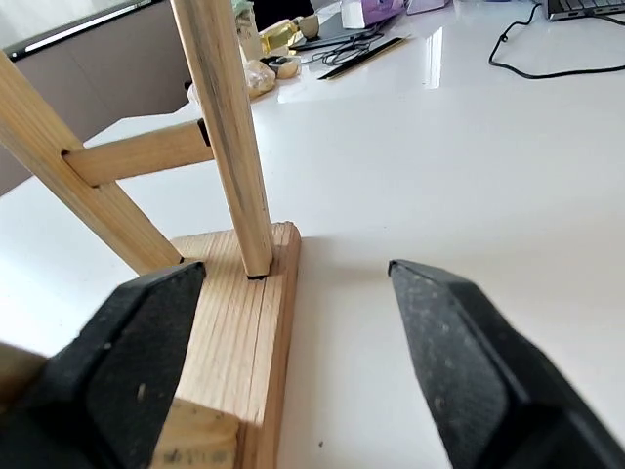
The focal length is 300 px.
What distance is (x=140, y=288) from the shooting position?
7.1 centimetres

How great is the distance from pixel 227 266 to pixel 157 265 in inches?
2.26

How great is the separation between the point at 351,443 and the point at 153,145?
0.189m

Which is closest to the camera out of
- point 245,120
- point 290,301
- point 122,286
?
point 122,286

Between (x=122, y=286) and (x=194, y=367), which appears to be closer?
(x=122, y=286)

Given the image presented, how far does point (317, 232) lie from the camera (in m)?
0.255

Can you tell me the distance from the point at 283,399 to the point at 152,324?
0.121m

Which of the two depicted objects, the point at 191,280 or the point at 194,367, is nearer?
the point at 191,280

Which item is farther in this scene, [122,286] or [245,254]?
[245,254]

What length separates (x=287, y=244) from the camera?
0.221m

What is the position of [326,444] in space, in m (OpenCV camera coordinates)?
(0.011, 0.097, 0.150)

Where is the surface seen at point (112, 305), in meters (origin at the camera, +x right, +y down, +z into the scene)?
(-0.042, 0.012, 0.066)

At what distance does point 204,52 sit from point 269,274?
129 millimetres

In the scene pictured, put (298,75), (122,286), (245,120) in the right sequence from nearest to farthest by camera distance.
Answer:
(122,286), (245,120), (298,75)

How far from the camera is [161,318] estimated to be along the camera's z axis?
0.244ft

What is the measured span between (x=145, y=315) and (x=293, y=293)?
14.7 centimetres

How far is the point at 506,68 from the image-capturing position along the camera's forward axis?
366 millimetres

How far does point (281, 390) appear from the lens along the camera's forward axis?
0.548 ft

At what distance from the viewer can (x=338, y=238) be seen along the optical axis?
0.243m

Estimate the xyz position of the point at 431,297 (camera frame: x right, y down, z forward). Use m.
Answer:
(0.032, 0.012, 0.074)

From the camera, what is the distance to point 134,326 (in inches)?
2.49

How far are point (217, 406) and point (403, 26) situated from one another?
2.451ft

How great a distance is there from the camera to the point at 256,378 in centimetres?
15.5
